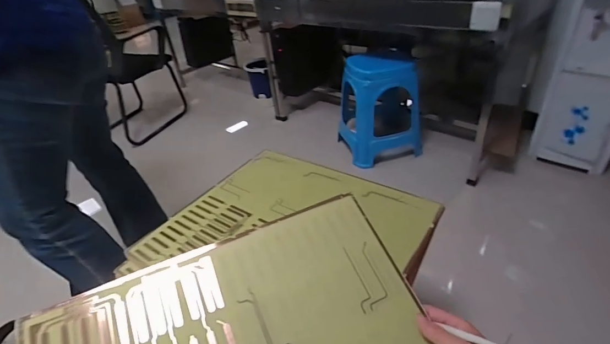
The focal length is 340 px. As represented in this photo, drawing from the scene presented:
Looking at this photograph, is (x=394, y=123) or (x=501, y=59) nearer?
(x=501, y=59)

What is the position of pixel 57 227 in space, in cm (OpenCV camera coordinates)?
(-58.4, 13.2, 81.1)

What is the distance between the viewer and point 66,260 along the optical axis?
83.6cm

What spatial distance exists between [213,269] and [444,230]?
4.816 feet

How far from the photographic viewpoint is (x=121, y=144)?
6.561ft

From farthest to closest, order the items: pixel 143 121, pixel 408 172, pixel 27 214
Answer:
pixel 143 121, pixel 408 172, pixel 27 214

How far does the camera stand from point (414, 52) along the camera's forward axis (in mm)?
2436

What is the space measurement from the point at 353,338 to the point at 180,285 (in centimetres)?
21.5

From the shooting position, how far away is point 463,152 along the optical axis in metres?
1.357

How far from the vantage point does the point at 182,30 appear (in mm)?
2570

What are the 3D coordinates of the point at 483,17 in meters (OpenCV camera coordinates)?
(0.535, -0.462, 1.029)

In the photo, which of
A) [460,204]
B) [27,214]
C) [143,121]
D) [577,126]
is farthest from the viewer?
[143,121]

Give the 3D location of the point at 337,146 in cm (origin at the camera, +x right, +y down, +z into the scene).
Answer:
(16.7, -13.0, 178.6)

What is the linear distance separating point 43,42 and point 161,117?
196.8 centimetres

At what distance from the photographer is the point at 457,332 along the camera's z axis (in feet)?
1.284

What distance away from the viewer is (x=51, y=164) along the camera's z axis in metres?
0.774

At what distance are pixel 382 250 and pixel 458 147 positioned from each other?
3.533 feet

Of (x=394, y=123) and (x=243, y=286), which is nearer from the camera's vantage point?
(x=243, y=286)

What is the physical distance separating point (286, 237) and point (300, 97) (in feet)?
6.006

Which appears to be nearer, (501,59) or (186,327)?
(186,327)

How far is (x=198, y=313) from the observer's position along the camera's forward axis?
398mm

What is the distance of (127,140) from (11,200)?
4.454 ft

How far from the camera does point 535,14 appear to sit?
1262mm
